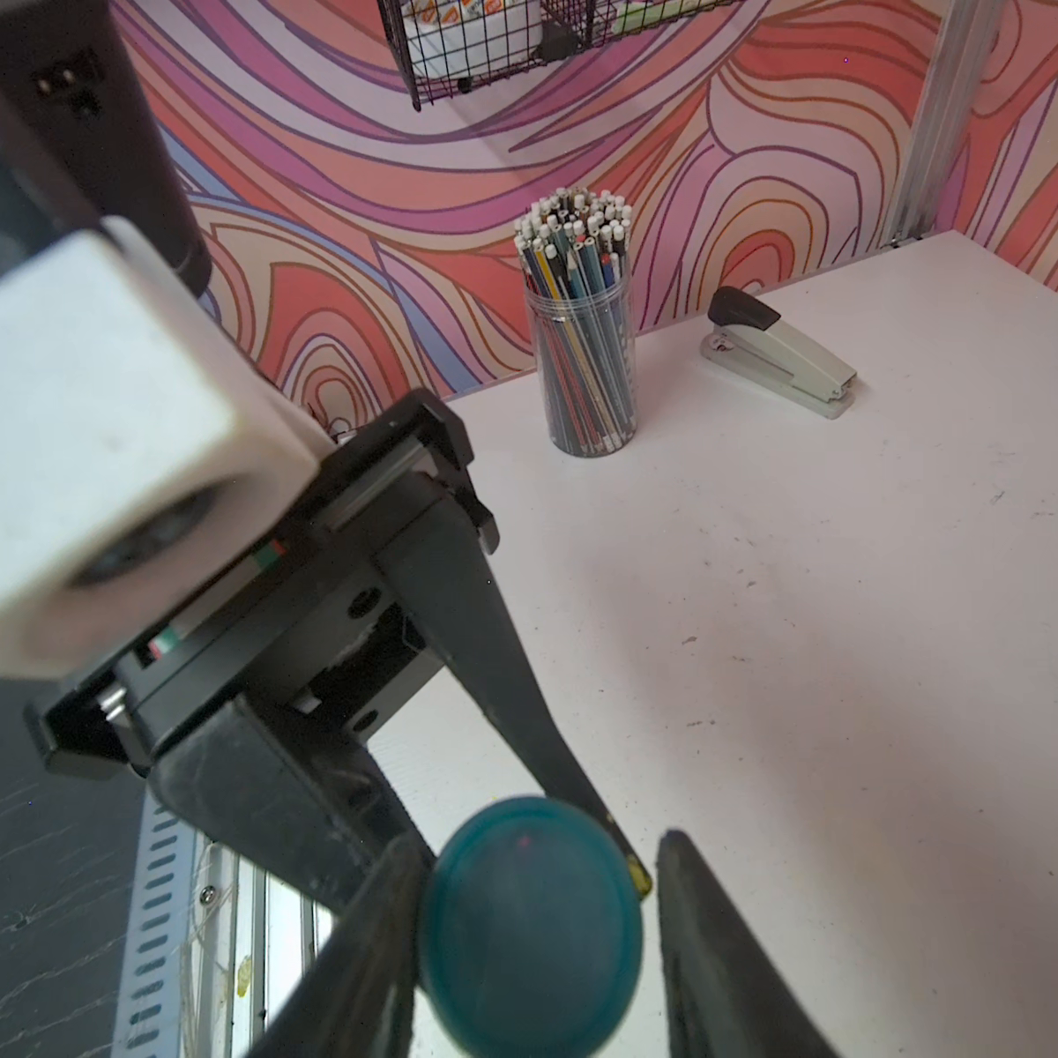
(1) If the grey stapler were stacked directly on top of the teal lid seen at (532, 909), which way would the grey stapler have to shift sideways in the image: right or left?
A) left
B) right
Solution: A
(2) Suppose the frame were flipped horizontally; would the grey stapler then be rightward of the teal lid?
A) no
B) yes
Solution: A
